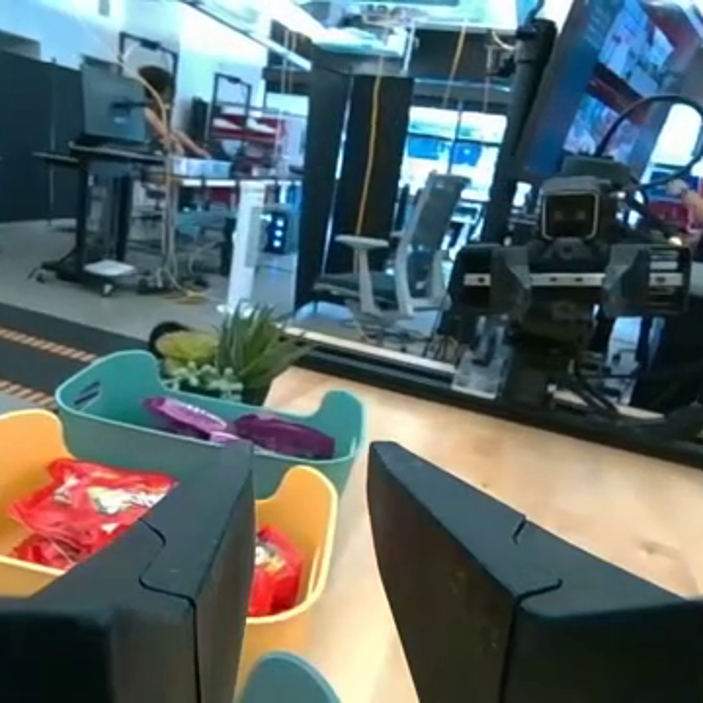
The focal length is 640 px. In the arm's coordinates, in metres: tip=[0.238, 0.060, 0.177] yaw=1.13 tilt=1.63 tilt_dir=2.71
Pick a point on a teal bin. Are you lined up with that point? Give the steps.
Teal bin: at (114, 436)
Going straight down, the gripper lands: below the image
Error right in the image ~ -0.090 m
Error up in the image ~ 0.255 m
Image right, in the arm's axes = (cos(yaw), sin(yaw)) = (cos(1.13), sin(1.13)) = (0.427, 0.904)
Image up, in the arm's axes = (-sin(yaw), cos(yaw)) = (-0.904, 0.427)
Move = error right * image right + error up * image up = -0.090 * (0.427, 0.904) + 0.255 * (-0.904, 0.427) = (-0.269, 0.028) m
New position = tip + move = (0.238, 0.060) + (-0.269, 0.028) = (-0.031, 0.088) m
Length of the move = sqrt((-0.269)**2 + 0.028**2) = 0.270 m
Lined up (within 0.02 m)? 0.270 >= 0.02, so no
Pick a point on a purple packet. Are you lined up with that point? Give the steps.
Purple packet: at (288, 438)
Going straight down, the gripper lands: below the image
Error right in the image ~ 0.019 m
Error up in the image ~ 0.315 m
Image right, in the arm's axes = (cos(yaw), sin(yaw)) = (cos(1.13), sin(1.13)) = (0.427, 0.904)
Image up, in the arm's axes = (-sin(yaw), cos(yaw)) = (-0.904, 0.427)
Move = error right * image right + error up * image up = 0.019 * (0.427, 0.904) + 0.315 * (-0.904, 0.427) = (-0.277, 0.152) m
New position = tip + move = (0.238, 0.060) + (-0.277, 0.152) = (-0.039, 0.212) m
Length of the move = sqrt((-0.277)**2 + 0.152**2) = 0.316 m
Lined up (within 0.02 m)? 0.316 >= 0.02, so no
